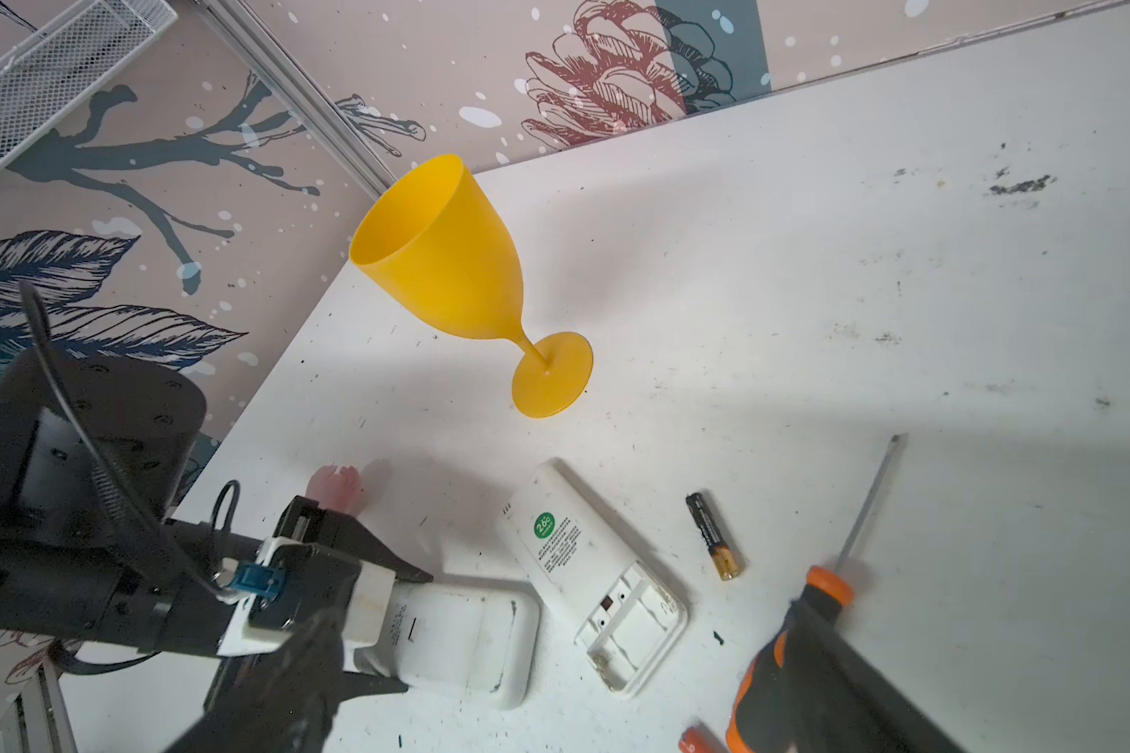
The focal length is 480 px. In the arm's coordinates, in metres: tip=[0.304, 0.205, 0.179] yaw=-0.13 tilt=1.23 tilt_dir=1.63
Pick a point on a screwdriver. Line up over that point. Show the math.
Screwdriver: at (761, 706)
Where the gripper would land: (731, 716)
Error right in the picture ≈ 0.013 m
Error up in the picture ≈ 0.002 m
Picture right, in the arm's axes = (cos(yaw), sin(yaw)) = (cos(-0.13), sin(-0.13)) = (0.992, -0.130)
Picture up, in the arm's axes = (-sin(yaw), cos(yaw)) = (0.130, 0.992)
Move = error right × picture right + error up × picture up = 0.013 × (0.992, -0.130) + 0.002 × (0.130, 0.992) = (0.013, 0.000) m
Target = tip + move = (0.304, 0.205) + (0.013, 0.000) = (0.317, 0.205) m
Length of the move = √(0.013² + 0.000²) = 0.013 m
Lined up before moving (within 0.02 m)? 0.013 < 0.02, so yes
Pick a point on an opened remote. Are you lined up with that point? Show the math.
Opened remote: at (597, 581)
Where the gripper would land: (731, 716)
Error right in the picture ≈ -0.058 m
Error up in the picture ≈ 0.059 m
Picture right, in the arm's axes = (cos(yaw), sin(yaw)) = (cos(-0.13), sin(-0.13)) = (0.992, -0.130)
Picture up, in the arm's axes = (-sin(yaw), cos(yaw)) = (0.130, 0.992)
Move = error right × picture right + error up × picture up = -0.058 × (0.992, -0.130) + 0.059 × (0.130, 0.992) = (-0.050, 0.066) m
Target = tip + move = (0.304, 0.205) + (-0.050, 0.066) = (0.254, 0.271) m
Length of the move = √((-0.050)² + 0.066²) = 0.083 m
Lined up (within 0.02 m)? 0.083 ≥ 0.02, so no
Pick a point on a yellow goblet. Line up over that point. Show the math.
Yellow goblet: at (454, 267)
Where the gripper would land: (731, 716)
Error right in the picture ≈ -0.078 m
Error up in the picture ≈ 0.182 m
Picture right, in the arm's axes = (cos(yaw), sin(yaw)) = (cos(-0.13), sin(-0.13)) = (0.992, -0.130)
Picture up, in the arm's axes = (-sin(yaw), cos(yaw)) = (0.130, 0.992)
Move = error right × picture right + error up × picture up = -0.078 × (0.992, -0.130) + 0.182 × (0.130, 0.992) = (-0.054, 0.191) m
Target = tip + move = (0.304, 0.205) + (-0.054, 0.191) = (0.250, 0.396) m
Length of the move = √((-0.054)² + 0.191²) = 0.198 m
Lined up before moving (within 0.02 m)? 0.198 ≥ 0.02, so no
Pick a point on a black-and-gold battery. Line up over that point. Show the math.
Black-and-gold battery: at (713, 537)
Where the gripper would land: (731, 716)
Error right in the picture ≈ 0.006 m, ignoring height (the point only appears left of the landing spot because of the viewpoint)
Error up in the picture ≈ 0.071 m
Picture right, in the arm's axes = (cos(yaw), sin(yaw)) = (cos(-0.13), sin(-0.13)) = (0.992, -0.130)
Picture up, in the arm's axes = (-sin(yaw), cos(yaw)) = (0.130, 0.992)
Move = error right × picture right + error up × picture up = 0.006 × (0.992, -0.130) + 0.071 × (0.130, 0.992) = (0.015, 0.070) m
Target = tip + move = (0.304, 0.205) + (0.015, 0.070) = (0.319, 0.275) m
Length of the move = √(0.015² + 0.070²) = 0.072 m
Lined up before moving (within 0.02 m)? 0.072 ≥ 0.02, so no
